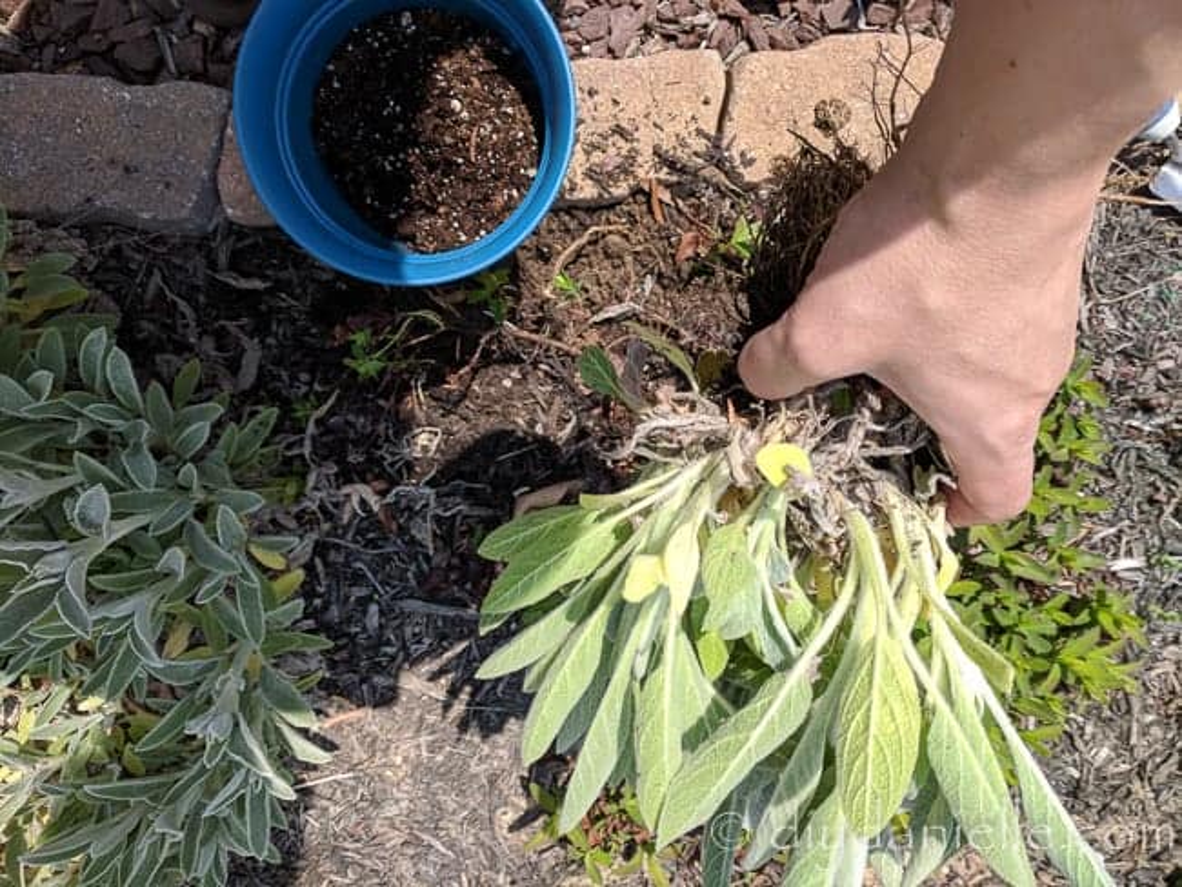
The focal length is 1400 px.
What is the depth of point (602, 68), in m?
0.66
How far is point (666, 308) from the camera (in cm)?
66.9
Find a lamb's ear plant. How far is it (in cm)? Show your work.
Location: (771, 658)
Opposite edges: (542, 511), (1110, 882)
Span in the image = √((1110 − 542)² + (882 − 511)²) = 678 px
True span ≈ 24.2 cm
Distance = focal length × true span / span in the image = 1400 × 24.2 / 678 = 50.0 cm
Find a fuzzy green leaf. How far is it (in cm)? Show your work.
Location: (606, 726)
Opposite edges: (564, 833), (653, 598)
Span in the image = √((653 − 564)² + (833 − 598)²) = 251 px
True span ≈ 8.9 cm
Distance = focal length × true span / span in the image = 1400 × 8.9 / 251 = 49.6 cm
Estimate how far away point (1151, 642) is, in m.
0.69
